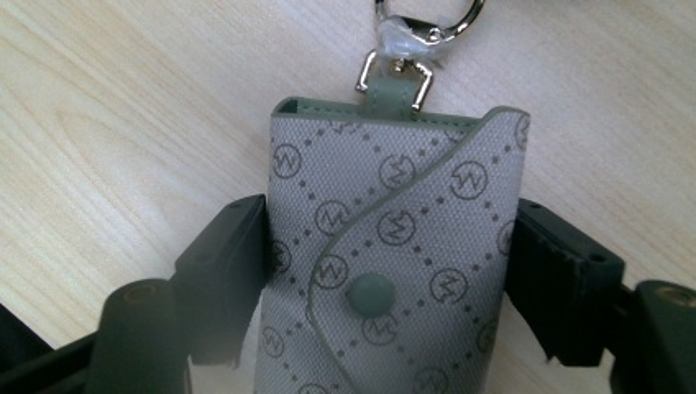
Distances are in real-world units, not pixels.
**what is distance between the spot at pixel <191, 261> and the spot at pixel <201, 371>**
79mm.

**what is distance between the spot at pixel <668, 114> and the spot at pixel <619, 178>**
20mm.

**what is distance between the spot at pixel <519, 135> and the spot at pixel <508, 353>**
71mm.

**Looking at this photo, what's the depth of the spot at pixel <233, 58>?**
106mm.

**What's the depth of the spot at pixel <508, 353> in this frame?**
110mm.

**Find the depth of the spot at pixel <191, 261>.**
65mm.

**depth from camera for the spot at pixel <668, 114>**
95mm.

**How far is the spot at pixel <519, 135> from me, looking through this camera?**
79mm.

